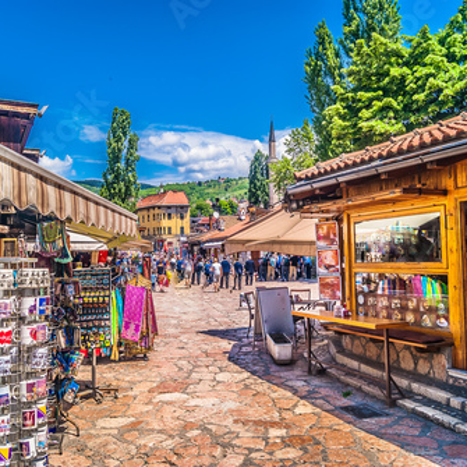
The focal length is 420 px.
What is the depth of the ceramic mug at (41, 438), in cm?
358.2
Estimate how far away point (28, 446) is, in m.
3.484
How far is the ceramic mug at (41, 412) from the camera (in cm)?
361.9
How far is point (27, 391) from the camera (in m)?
3.577
